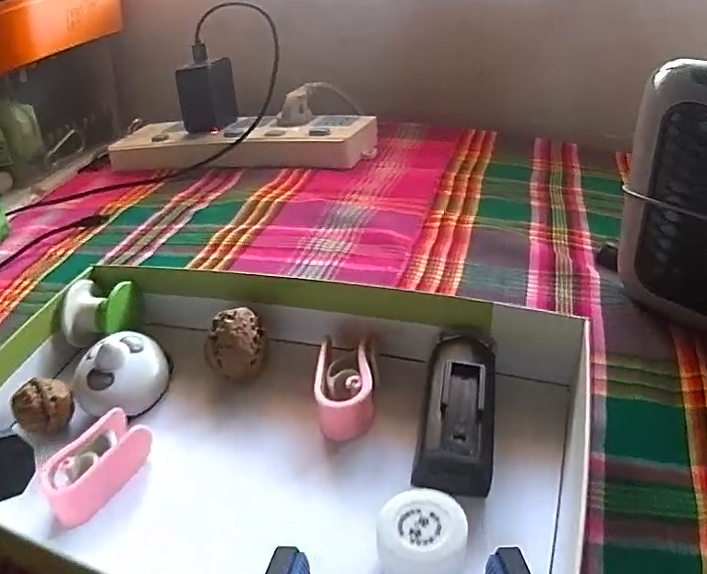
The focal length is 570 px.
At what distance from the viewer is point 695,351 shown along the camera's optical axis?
0.238m

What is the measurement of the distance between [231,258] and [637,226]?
8.76 inches

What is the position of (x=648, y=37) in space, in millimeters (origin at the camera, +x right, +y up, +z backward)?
(267, 255, -454)

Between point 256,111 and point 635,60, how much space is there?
1.324 feet

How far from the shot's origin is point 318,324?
0.245 m

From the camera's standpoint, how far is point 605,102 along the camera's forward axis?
49.8 cm

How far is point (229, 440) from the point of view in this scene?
209 millimetres

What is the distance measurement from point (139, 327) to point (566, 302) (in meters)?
0.215

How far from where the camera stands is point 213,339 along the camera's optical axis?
0.747ft

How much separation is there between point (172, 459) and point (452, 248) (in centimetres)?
19.7

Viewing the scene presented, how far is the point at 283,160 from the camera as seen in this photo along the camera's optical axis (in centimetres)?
46.3

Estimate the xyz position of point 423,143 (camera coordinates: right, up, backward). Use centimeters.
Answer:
(6.0, 13.2, -50.3)

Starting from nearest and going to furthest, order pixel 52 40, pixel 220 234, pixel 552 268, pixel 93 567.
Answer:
1. pixel 93 567
2. pixel 552 268
3. pixel 220 234
4. pixel 52 40

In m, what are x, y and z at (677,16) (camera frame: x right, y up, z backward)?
(0.290, 0.278, -0.434)

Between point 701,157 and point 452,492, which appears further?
point 701,157

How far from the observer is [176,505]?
18.4cm

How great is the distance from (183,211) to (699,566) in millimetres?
385

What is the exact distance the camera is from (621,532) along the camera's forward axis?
0.161 metres

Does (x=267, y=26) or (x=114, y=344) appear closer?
(x=114, y=344)

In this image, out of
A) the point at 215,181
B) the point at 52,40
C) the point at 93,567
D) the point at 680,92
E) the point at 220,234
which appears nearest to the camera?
the point at 93,567

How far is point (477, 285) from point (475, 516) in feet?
0.476

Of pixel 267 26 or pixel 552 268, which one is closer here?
pixel 552 268

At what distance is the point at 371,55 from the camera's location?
0.561 meters
